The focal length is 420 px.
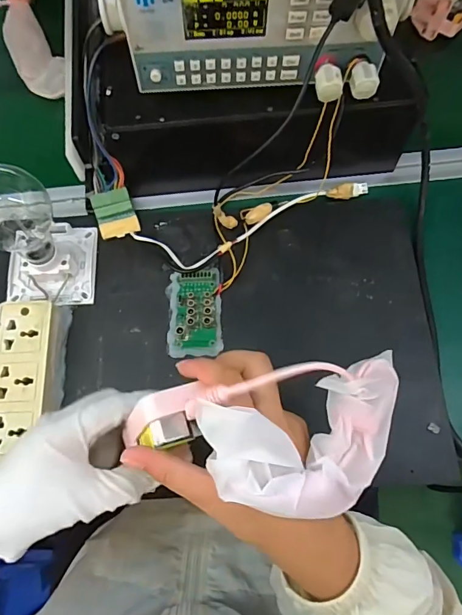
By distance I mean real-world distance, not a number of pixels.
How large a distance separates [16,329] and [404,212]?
41.6 centimetres

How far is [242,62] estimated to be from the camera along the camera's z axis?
14.42 inches

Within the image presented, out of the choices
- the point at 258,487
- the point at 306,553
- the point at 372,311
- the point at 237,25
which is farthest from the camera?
the point at 372,311

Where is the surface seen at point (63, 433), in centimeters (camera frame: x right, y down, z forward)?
(-10.6, 8.0, 26.4)

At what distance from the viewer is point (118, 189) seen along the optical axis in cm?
44.8

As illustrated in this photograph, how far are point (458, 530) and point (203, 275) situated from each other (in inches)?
39.93

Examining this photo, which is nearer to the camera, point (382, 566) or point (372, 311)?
point (382, 566)

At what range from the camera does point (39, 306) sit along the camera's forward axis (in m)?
0.401

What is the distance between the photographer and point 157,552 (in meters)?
0.445

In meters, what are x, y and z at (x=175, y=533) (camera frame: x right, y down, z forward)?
(-0.064, 0.261, 0.474)

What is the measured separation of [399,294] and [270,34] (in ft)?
0.855

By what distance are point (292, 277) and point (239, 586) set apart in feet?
1.048

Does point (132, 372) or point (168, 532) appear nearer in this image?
point (132, 372)

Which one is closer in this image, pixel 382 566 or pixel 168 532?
pixel 382 566

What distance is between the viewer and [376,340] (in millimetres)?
413

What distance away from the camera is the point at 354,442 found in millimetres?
261

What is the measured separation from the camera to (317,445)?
25.7 cm

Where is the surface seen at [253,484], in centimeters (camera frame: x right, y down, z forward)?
(1.2, 10.0, 23.3)

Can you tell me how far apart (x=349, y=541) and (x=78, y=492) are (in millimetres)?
183

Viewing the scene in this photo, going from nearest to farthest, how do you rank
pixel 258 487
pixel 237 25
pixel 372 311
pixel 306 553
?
1. pixel 258 487
2. pixel 306 553
3. pixel 237 25
4. pixel 372 311

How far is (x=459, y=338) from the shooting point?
1.448 feet

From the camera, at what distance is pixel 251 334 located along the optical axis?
422mm
